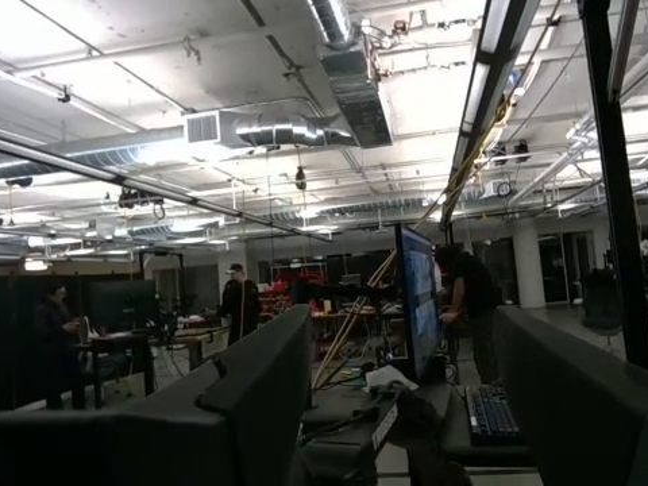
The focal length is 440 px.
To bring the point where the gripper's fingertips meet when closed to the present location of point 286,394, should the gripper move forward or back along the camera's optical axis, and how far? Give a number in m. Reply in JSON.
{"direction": "back", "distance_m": 0.024}

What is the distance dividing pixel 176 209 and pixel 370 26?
3580 millimetres

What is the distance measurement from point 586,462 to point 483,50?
2.129m

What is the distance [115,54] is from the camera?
10.177 ft

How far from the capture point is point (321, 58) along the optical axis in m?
2.659

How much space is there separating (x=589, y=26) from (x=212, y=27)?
2.686 metres

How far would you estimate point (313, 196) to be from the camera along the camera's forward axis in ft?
18.352

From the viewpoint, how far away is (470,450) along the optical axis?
1.052 metres

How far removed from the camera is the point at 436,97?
3.598m

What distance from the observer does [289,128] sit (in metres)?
3.611

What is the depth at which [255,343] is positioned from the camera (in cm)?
8.2

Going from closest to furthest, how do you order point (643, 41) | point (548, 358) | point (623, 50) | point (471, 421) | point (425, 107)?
point (548, 358), point (623, 50), point (471, 421), point (643, 41), point (425, 107)

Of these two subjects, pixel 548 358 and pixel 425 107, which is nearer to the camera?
pixel 548 358

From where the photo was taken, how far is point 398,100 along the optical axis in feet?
11.881

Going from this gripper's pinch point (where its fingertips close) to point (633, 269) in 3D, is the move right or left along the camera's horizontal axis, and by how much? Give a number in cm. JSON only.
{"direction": "right", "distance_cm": 51.0}

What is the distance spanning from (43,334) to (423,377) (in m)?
3.856

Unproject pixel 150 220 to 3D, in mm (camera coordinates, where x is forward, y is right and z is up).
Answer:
(5513, -2086, 268)

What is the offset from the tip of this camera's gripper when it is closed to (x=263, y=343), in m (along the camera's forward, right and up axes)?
(-0.026, -0.031, 0.001)

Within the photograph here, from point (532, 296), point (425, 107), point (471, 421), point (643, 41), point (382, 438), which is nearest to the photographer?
point (382, 438)

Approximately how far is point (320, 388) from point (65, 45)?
2890mm

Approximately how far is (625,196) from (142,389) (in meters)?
4.427

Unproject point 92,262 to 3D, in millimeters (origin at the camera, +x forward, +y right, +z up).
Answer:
(5448, -2735, -235)

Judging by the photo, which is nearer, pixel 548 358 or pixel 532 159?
pixel 548 358

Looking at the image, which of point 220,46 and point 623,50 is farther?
point 220,46

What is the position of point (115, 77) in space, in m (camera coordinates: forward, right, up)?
(3.378, -1.531, 1.221)

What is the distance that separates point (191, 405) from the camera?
6.1 cm

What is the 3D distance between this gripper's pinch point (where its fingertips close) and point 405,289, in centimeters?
105.2
